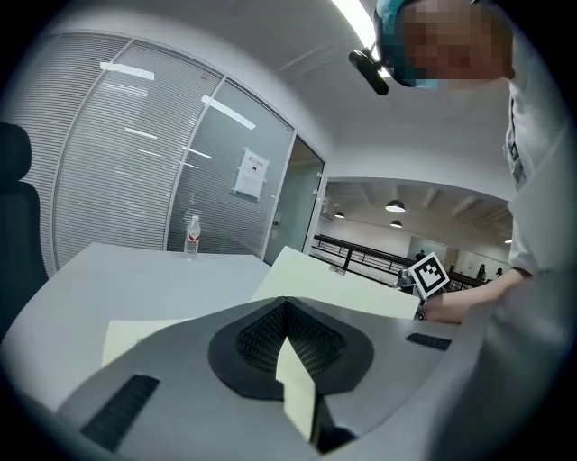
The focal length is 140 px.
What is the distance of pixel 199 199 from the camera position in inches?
41.62

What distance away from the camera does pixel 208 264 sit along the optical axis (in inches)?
24.84

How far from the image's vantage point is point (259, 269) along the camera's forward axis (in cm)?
75.8

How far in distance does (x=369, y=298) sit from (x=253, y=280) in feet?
1.705

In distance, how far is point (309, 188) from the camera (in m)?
2.190

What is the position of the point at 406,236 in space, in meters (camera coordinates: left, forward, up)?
(-4.437, 4.070, -0.196)

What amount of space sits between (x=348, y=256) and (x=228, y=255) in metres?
1.792

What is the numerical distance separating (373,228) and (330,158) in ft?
12.883

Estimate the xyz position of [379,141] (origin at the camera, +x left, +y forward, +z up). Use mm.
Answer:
(-1556, 1771, 1503)

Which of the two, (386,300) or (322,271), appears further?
(322,271)

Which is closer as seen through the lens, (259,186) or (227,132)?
(227,132)

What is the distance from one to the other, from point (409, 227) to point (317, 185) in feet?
14.420

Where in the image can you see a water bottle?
(190, 236)

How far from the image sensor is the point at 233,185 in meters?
1.241

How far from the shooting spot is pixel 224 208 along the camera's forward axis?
1241 millimetres

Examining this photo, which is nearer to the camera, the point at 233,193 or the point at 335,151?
the point at 233,193

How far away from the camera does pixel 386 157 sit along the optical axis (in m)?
1.697

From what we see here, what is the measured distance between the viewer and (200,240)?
1136mm
